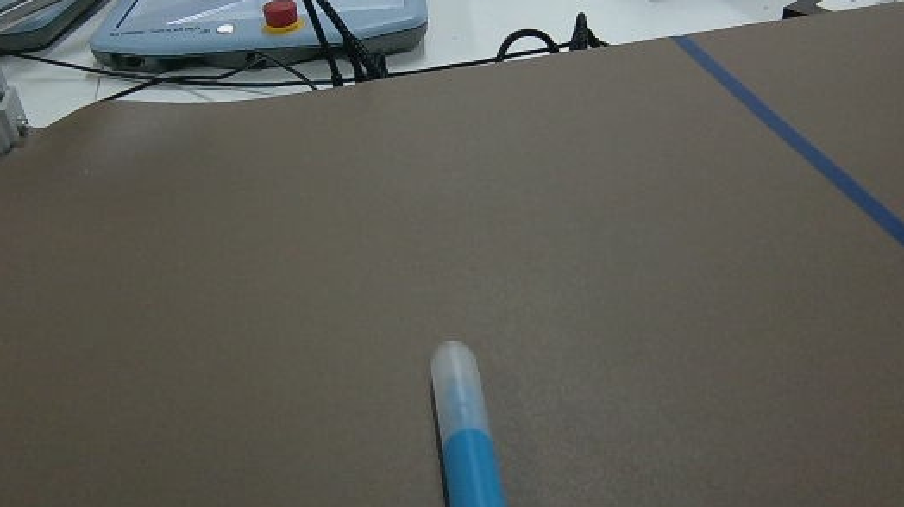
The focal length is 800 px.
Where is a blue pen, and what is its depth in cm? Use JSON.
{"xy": [475, 494], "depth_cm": 22.2}
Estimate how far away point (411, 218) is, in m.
0.347
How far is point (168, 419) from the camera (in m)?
0.261
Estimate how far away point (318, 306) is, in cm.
30.3
